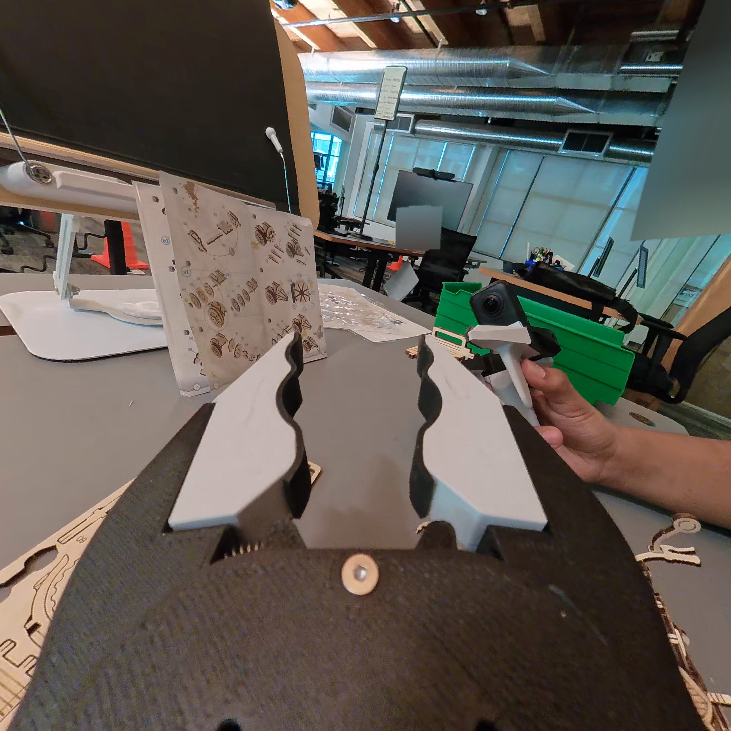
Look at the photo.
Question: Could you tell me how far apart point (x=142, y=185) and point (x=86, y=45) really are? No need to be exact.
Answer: ~9 cm

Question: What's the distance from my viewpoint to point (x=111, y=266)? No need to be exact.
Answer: ~160 cm

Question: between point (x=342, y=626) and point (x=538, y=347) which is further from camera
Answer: point (x=538, y=347)

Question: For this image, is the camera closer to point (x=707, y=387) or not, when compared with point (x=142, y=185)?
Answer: no

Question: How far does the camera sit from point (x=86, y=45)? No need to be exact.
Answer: ~21 cm

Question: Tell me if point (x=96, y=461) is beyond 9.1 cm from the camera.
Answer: yes

